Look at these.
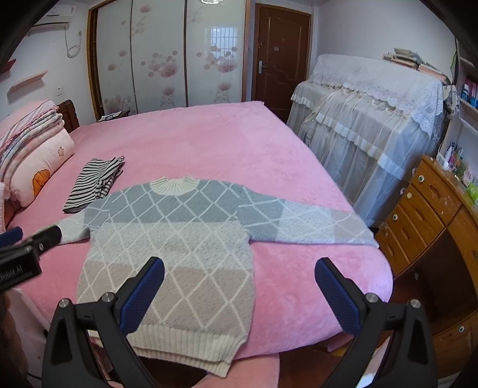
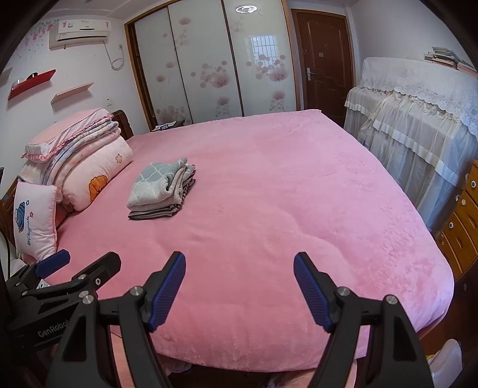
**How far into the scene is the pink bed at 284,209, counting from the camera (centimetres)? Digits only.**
52

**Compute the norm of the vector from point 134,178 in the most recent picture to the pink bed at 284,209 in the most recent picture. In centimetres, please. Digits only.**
85

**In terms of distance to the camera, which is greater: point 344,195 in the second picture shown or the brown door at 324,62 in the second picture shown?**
brown door at 324,62 in the second picture shown

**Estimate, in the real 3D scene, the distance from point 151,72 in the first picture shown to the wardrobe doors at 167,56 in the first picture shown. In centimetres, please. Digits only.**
28

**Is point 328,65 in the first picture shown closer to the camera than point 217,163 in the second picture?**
Nope.

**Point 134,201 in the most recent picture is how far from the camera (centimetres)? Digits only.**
59

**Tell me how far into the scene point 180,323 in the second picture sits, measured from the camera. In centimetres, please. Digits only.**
32

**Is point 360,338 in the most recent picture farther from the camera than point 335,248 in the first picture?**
Nope.

